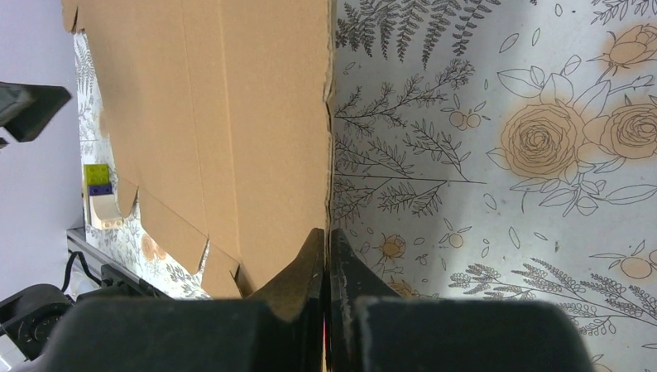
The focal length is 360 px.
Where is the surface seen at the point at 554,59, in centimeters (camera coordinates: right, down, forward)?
(11.9, -6.7, 18.7)

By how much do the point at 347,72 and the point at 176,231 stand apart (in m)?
0.294

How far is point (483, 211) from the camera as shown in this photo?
0.711 ft

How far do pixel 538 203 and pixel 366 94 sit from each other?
0.438 ft

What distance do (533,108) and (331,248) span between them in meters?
0.151

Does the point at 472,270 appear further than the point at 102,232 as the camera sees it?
No

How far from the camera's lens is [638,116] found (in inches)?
6.62

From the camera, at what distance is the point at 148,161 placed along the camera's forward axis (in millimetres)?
454

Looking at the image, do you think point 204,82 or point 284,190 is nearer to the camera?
point 284,190

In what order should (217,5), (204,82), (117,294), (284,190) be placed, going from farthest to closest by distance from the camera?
(117,294) > (204,82) > (217,5) > (284,190)

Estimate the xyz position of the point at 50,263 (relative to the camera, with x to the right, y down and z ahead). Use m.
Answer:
(-0.573, 0.161, 0.731)

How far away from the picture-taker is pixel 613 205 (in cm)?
17.7

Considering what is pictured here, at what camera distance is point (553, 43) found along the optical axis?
0.614ft

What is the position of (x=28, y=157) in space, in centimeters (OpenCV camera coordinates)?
(-56.8, -5.5, 67.3)

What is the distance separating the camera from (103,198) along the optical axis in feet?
1.821

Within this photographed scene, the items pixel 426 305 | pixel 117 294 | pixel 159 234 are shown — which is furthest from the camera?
pixel 117 294

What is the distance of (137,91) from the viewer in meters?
0.431

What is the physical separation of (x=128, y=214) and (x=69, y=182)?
0.304 metres

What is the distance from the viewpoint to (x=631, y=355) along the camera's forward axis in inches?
6.98

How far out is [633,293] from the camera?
0.573 ft

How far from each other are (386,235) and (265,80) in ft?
0.464

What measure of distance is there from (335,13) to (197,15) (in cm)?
13.0

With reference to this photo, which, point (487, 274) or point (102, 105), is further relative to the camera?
point (102, 105)
